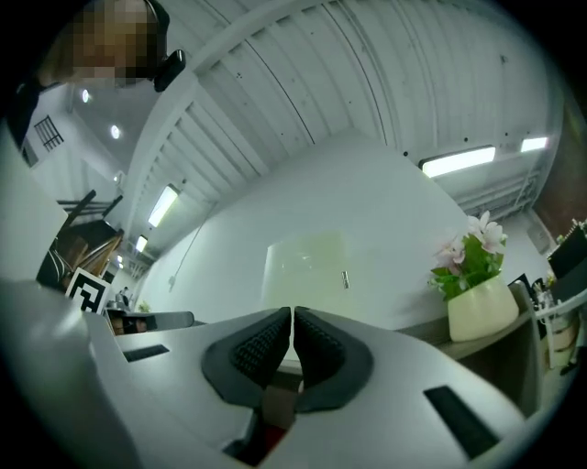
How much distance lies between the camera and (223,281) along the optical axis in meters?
0.638

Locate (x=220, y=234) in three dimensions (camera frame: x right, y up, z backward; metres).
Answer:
(-0.569, 0.003, -1.007)

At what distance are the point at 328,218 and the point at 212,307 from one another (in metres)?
0.675

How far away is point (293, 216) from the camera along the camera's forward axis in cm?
67.1

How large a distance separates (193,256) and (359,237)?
130.1 centimetres

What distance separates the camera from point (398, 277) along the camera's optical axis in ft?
0.947

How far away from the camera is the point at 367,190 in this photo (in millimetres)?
512

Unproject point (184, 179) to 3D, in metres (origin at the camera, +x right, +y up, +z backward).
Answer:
(-1.453, 0.731, -1.501)

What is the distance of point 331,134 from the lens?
1167mm

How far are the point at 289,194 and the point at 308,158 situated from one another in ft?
1.520

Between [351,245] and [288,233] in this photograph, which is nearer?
[351,245]

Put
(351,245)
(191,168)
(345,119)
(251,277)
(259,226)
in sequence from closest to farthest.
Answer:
(351,245) < (251,277) < (259,226) < (345,119) < (191,168)

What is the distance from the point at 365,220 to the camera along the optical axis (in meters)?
0.443

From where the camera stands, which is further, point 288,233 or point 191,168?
point 191,168

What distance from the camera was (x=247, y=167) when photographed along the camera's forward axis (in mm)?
1417

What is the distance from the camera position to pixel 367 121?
1.027m

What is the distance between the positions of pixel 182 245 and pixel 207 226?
60.3cm
